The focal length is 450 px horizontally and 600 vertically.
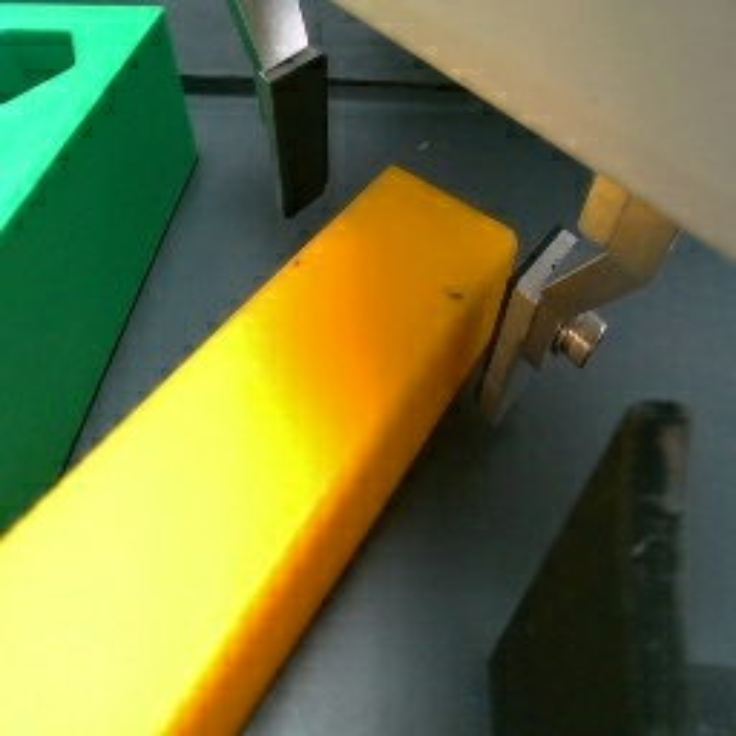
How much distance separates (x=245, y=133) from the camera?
23.2 cm

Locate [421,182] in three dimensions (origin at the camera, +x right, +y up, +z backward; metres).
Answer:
(0.021, 0.047, -0.149)

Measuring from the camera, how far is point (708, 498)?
126 mm

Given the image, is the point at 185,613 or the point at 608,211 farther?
the point at 608,211

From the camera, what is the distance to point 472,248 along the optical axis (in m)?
0.132

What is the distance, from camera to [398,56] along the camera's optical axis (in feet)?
0.779

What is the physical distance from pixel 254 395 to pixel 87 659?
50mm

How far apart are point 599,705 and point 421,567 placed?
0.067m

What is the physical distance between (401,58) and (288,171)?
86 mm

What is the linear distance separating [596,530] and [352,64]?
9.19 inches

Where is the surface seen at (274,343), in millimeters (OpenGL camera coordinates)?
(-22, 5, -115)

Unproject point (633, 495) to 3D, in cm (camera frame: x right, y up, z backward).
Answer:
(3.0, -1.0, -4.9)

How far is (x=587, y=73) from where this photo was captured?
76mm

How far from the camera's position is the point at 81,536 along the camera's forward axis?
0.293 feet

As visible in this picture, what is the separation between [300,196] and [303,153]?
17mm

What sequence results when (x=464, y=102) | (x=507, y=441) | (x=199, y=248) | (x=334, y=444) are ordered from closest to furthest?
(x=334, y=444) < (x=507, y=441) < (x=199, y=248) < (x=464, y=102)

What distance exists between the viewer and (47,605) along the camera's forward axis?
0.270 ft

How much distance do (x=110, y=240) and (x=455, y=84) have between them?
0.179 metres

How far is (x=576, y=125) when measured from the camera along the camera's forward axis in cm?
8.1

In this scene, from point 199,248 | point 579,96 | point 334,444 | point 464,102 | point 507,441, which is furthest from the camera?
point 464,102

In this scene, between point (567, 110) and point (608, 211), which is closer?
point (567, 110)

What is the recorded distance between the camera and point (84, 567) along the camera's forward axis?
0.086 metres

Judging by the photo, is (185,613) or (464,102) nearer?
(185,613)
